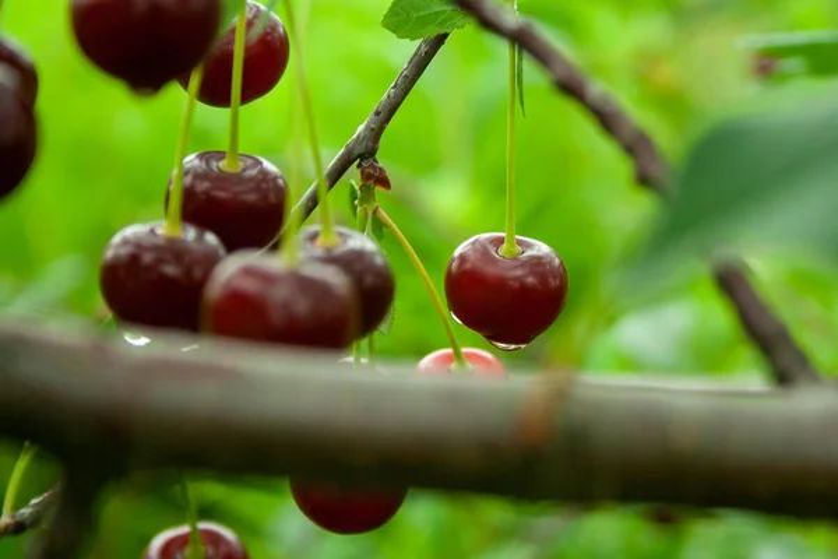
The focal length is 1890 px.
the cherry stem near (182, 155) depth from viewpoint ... 28.7 cm
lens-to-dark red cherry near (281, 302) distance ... 25.3 cm
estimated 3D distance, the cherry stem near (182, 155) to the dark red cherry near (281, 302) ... 4.4 cm
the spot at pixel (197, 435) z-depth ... 19.5 cm
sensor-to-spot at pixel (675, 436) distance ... 19.4 cm
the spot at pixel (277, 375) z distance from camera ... 19.4 cm
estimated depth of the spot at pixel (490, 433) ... 19.4 cm
